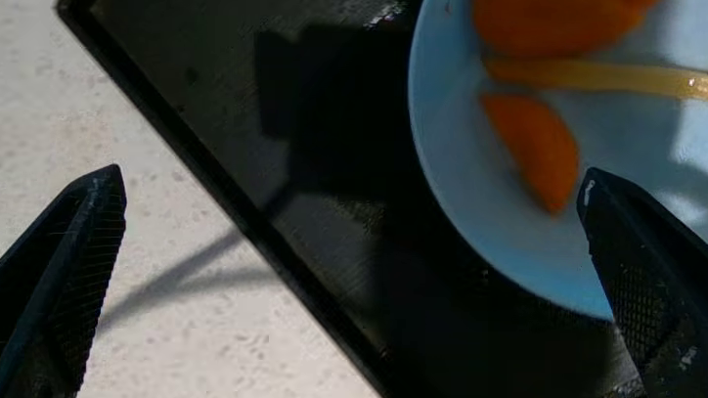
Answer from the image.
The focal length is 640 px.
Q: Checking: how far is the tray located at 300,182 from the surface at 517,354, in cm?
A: around 10.7 cm
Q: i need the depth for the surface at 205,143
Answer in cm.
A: around 25.9 cm
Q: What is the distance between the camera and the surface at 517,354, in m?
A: around 0.250 m
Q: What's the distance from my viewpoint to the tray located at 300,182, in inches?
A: around 10.0 in
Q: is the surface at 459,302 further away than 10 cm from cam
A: yes
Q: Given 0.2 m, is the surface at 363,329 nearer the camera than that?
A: no
